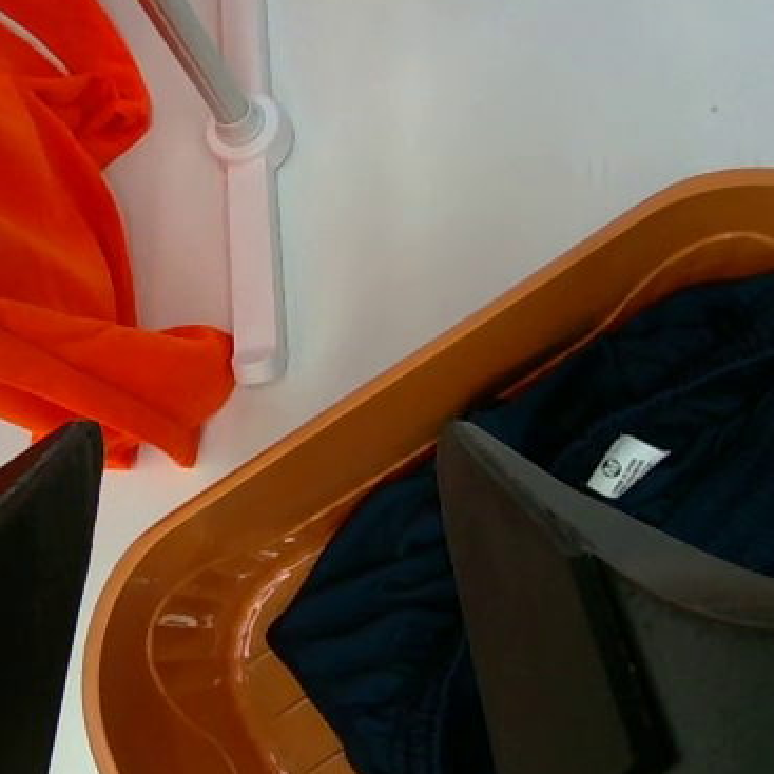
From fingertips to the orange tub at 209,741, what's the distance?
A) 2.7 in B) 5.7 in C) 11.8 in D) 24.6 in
C
